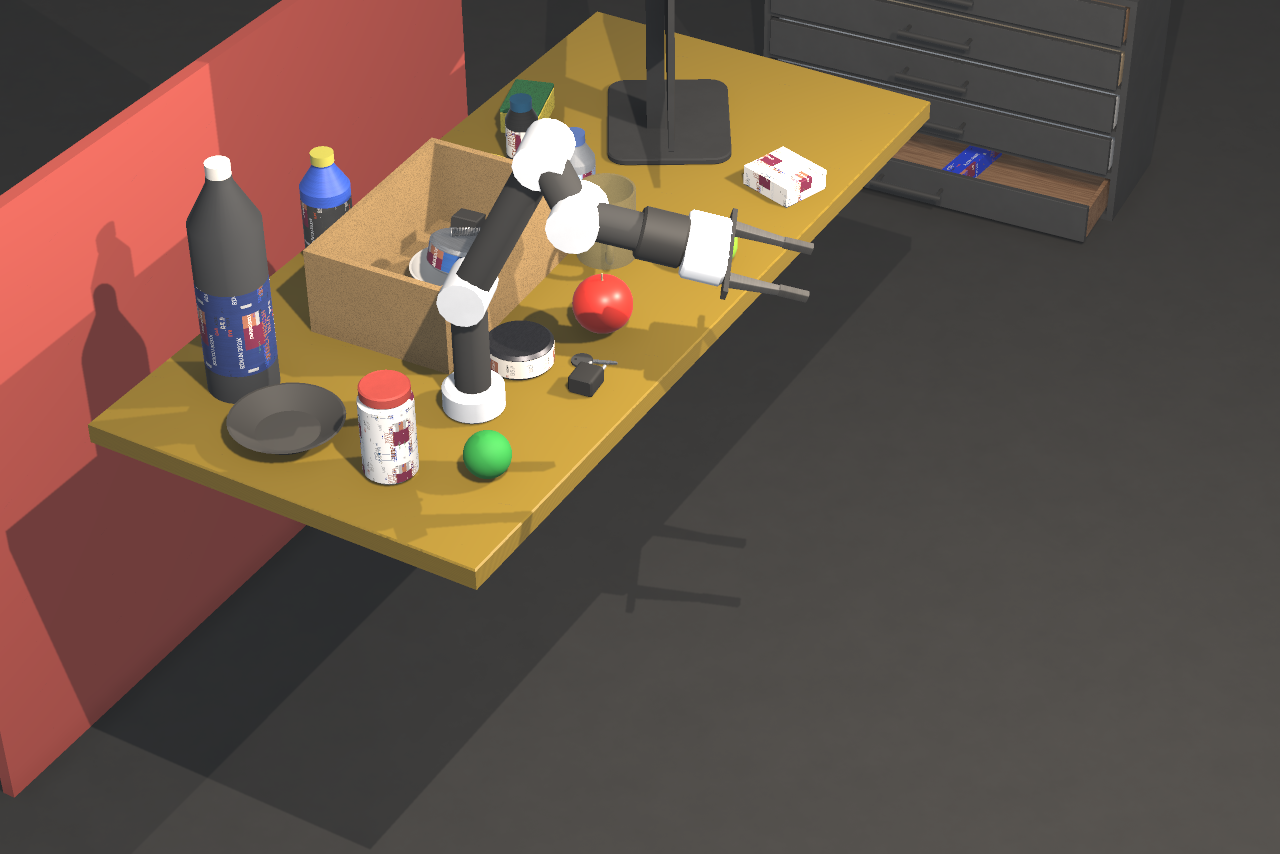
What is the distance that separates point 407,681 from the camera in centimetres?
384.4

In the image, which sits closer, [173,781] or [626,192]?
[626,192]

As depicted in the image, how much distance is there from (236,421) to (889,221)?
2.00 meters

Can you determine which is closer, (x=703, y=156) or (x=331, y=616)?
(x=703, y=156)

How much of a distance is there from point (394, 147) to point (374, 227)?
2.405ft

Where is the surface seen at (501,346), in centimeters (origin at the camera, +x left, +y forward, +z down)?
(16.8, 317.6, -9.7)

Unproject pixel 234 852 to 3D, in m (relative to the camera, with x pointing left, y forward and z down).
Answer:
(0.552, 3.573, 0.579)

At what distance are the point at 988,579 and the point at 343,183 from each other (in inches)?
49.76

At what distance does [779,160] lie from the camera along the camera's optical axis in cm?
352.4

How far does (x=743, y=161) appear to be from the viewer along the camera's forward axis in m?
3.58

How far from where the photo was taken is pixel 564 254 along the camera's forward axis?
3.39 meters

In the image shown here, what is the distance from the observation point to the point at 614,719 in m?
3.78

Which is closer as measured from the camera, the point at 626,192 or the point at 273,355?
the point at 273,355

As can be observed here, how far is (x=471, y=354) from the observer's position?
3064 millimetres

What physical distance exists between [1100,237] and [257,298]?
2143 mm

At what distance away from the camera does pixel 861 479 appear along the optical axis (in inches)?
165.93

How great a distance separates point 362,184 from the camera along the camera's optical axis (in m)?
3.98
